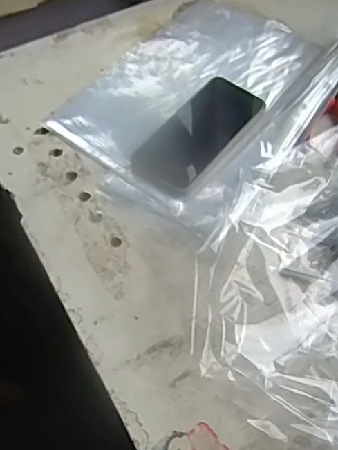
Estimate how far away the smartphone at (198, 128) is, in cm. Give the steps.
Edge pixels: (240, 86), (148, 182)
Real size across the line of sight ≈ 15.1 cm
Size in the image = √((240 − 148)² + (182 − 86)²) = 133 px
Focal length ≈ 490 px
Distance from the camera = focal length × real size / size in the image = 490 × 15.1 / 133 = 55.6 cm
